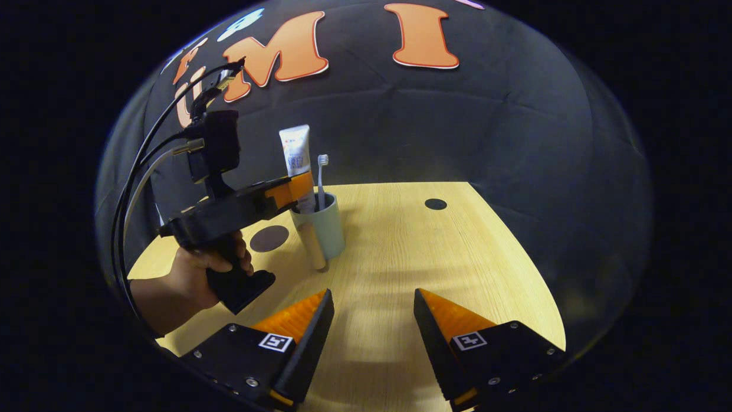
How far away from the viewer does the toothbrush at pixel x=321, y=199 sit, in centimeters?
The camera is 28.8 centimeters from the toothbrush at pixel x=321, y=199.
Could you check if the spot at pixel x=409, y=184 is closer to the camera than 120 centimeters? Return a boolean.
True
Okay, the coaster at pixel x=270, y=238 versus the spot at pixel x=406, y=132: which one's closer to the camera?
Going with the coaster at pixel x=270, y=238.
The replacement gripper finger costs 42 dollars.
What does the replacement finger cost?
42 dollars
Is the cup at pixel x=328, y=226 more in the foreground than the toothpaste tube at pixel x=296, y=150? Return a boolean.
False
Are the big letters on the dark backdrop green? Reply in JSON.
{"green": false, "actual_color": "orange"}
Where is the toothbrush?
The toothbrush is in the cup on the table.
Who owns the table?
Can't tell from the photo.
